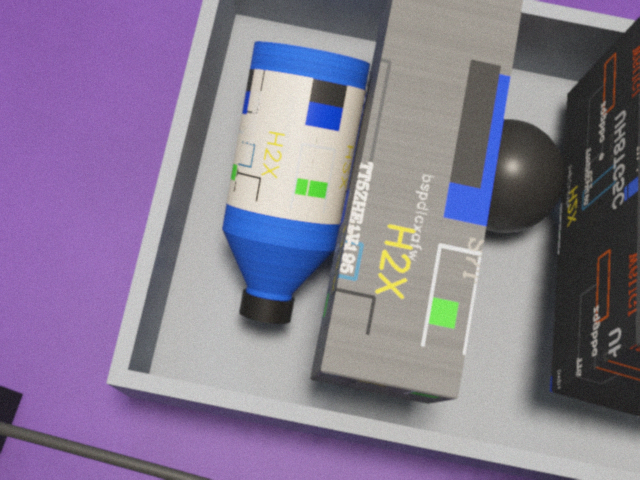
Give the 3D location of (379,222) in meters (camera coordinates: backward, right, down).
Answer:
(-0.472, 0.029, -0.008)

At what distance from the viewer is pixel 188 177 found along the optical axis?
570mm

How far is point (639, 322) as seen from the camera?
444 mm

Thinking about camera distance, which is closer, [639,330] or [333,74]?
[639,330]

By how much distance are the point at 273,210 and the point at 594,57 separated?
22.7 centimetres

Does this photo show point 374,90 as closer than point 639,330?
No

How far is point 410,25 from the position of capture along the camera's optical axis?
0.494m

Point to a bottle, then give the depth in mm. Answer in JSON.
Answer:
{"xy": [291, 170], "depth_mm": 511}

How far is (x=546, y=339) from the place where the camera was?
22.98 inches

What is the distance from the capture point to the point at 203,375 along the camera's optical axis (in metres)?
0.571

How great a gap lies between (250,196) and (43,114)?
174mm

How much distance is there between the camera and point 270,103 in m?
0.511

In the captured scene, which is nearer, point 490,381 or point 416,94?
point 416,94

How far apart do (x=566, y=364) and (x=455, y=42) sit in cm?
17.3

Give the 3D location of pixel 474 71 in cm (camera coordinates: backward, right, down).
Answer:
(-49.2, 7.8, -8.5)

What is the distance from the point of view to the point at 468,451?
49.5cm

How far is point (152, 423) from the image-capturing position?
0.566 meters

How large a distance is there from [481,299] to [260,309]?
14.0 centimetres
